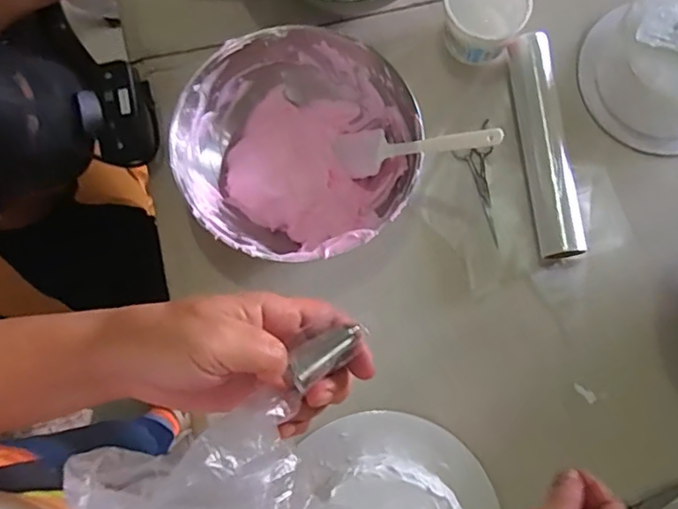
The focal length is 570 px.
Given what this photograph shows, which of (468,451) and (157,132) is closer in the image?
(468,451)

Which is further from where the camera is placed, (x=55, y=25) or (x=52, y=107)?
(x=55, y=25)

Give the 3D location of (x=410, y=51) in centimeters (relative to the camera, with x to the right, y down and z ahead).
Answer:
(8.7, -24.5, 69.1)

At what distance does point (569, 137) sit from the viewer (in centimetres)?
64.9

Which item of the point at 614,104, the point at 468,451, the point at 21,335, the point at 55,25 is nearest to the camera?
the point at 21,335

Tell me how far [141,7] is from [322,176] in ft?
1.016

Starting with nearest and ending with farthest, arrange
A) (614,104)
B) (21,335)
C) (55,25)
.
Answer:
(21,335), (614,104), (55,25)

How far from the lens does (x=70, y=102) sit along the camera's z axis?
612mm

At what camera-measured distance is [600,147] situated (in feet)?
2.115

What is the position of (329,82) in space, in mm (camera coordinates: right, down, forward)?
(-9, -188, 633)

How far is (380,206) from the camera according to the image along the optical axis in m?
0.610

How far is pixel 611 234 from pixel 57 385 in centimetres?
55.6

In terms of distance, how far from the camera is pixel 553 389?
23.32 inches

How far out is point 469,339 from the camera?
0.617m

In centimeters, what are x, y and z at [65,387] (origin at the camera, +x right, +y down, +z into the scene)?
(-15.1, 7.4, 32.7)

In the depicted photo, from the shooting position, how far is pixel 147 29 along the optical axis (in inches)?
27.55

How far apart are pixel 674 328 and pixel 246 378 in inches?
19.72

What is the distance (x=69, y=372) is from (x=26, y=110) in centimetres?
35.8

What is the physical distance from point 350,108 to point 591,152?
0.282 meters

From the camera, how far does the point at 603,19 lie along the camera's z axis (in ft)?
2.181

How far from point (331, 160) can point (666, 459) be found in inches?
19.00

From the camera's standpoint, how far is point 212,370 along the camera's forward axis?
29.7cm

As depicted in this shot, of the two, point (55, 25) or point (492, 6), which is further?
point (55, 25)
